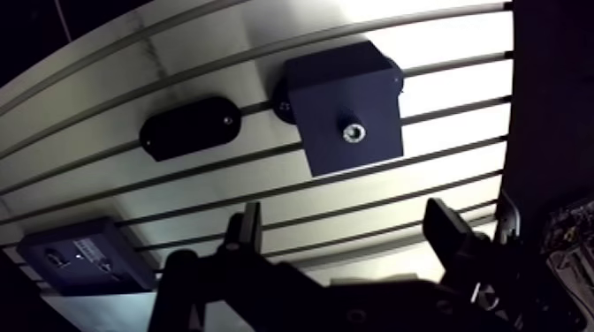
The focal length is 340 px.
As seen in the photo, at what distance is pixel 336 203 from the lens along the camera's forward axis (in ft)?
1.232

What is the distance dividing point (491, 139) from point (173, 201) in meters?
0.369

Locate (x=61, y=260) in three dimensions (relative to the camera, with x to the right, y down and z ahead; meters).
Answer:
(-0.345, 0.141, 0.430)

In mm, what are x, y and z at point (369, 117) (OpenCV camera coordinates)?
(61, -36, 233)

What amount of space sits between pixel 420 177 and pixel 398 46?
15.3 cm

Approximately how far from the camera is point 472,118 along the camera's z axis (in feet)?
1.020

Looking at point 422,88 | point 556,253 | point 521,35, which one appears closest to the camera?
point 422,88

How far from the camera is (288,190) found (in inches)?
14.45

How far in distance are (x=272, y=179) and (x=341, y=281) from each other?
0.659 ft

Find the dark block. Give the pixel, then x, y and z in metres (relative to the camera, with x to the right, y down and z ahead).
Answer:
(340, 87), at (0.038, -0.054, 0.219)

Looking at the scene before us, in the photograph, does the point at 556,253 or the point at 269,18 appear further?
the point at 556,253

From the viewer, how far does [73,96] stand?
0.946 ft

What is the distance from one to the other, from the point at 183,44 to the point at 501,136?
348 millimetres

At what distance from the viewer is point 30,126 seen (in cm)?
30.5

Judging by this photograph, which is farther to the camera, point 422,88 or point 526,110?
point 526,110

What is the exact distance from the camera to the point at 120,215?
386 millimetres

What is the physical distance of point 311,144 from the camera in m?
0.246

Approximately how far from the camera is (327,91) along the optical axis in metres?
0.221
